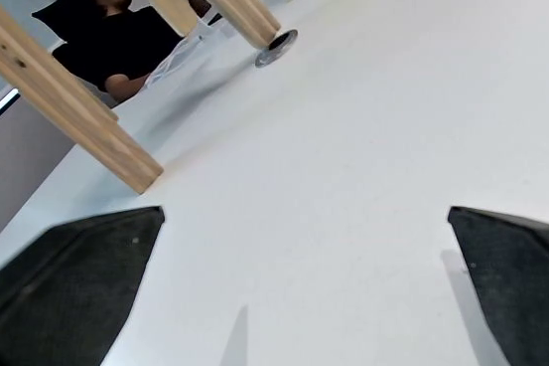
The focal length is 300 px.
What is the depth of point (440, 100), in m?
0.150
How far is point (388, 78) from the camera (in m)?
0.185
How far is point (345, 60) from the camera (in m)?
0.230
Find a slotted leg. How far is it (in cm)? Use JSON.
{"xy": [1, 42], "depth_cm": 23.0}
